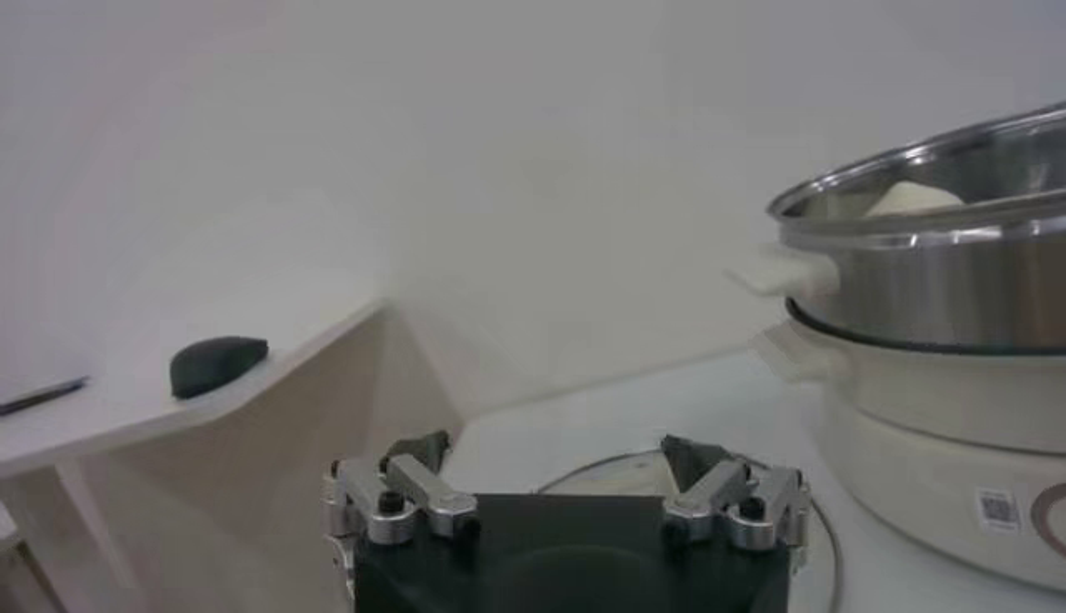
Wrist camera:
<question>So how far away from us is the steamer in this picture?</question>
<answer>About 10.7 in</answer>
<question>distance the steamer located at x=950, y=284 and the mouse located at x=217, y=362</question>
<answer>About 22.3 in</answer>
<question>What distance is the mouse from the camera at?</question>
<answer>About 20.3 in</answer>
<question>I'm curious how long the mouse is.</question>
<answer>About 3.8 in</answer>
